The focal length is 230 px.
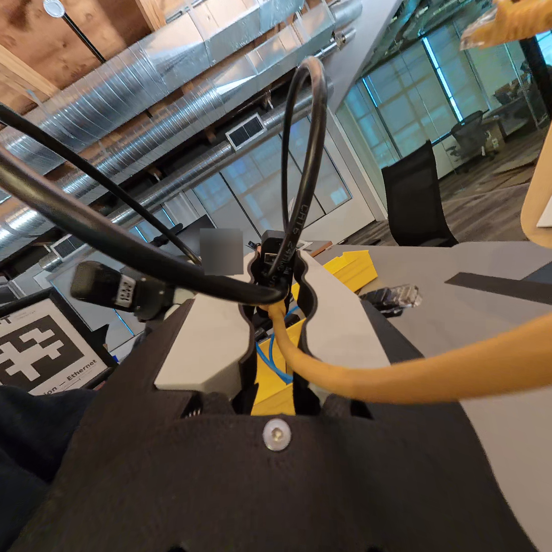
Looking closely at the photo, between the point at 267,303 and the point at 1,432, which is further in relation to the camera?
the point at 1,432

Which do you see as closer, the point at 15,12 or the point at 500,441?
the point at 500,441

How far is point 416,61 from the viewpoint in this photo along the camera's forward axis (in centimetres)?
470.8

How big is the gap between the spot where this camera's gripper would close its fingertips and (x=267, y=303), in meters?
0.073

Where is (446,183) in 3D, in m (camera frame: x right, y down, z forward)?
(3.333, -1.808, 4.516)

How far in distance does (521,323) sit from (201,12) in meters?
3.233

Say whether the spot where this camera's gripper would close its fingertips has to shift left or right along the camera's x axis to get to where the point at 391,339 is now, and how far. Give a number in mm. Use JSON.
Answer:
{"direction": "right", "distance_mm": 38}

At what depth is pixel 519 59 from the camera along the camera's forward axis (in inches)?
159.19

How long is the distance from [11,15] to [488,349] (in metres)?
3.348

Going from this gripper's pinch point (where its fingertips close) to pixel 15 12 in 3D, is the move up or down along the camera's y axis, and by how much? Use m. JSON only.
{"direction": "up", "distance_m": 1.994}

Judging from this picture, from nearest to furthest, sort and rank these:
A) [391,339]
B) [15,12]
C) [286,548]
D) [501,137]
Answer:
[286,548] → [391,339] → [15,12] → [501,137]

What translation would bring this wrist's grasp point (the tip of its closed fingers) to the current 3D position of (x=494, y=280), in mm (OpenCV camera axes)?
(437, 24, 311)

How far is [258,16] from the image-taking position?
2225mm

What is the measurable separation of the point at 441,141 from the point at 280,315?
6.386 m

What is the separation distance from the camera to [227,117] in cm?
396.1

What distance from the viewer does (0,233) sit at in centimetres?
289.1

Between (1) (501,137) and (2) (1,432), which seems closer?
(2) (1,432)

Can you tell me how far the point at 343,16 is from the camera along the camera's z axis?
2902 millimetres

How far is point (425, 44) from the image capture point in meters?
4.556

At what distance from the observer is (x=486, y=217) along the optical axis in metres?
2.365

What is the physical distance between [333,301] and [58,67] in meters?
3.619

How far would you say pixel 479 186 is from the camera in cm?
330.5

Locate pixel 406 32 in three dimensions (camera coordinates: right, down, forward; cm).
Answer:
(222.0, -416.4, 395.3)

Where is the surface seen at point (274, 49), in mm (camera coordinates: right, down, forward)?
(-12, -2781, 2838)

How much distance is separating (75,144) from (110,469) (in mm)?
3314

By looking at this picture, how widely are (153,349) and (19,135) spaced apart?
3284 millimetres

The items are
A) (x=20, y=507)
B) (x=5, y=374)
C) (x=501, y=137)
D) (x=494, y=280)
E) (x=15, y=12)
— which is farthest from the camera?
(x=501, y=137)
